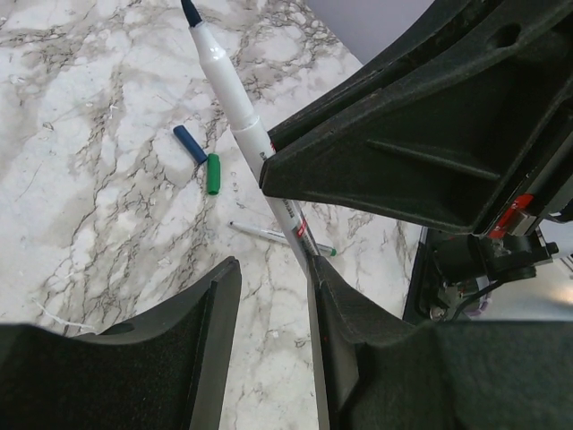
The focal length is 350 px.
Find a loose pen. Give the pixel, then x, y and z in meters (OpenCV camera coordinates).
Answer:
(269,234), at (-0.020, 0.015, 0.359)

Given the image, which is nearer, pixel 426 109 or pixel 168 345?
pixel 168 345

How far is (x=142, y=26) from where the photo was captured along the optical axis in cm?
37.2

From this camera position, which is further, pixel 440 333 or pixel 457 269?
pixel 457 269

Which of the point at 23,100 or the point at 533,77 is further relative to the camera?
the point at 23,100

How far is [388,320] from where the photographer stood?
0.261 ft

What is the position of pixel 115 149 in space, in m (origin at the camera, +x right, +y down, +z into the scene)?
(-0.154, -0.062, 0.307)

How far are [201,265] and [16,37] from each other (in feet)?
0.814

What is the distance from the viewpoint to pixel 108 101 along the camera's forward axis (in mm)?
320

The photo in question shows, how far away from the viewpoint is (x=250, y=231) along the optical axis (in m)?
0.354

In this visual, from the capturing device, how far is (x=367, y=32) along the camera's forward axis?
599 millimetres

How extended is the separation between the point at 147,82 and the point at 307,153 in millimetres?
305

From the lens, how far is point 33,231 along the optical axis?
9.92 inches

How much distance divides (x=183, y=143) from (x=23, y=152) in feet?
0.424

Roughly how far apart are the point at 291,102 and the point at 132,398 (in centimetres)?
45.1

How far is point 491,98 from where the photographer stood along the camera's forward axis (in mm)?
112

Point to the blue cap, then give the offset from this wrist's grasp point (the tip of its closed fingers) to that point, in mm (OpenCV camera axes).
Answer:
(190,143), offset (-90, -93, 194)

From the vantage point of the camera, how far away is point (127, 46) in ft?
1.157

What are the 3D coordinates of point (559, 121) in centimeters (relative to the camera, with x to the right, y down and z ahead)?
(8.2, -3.0, 10.6)
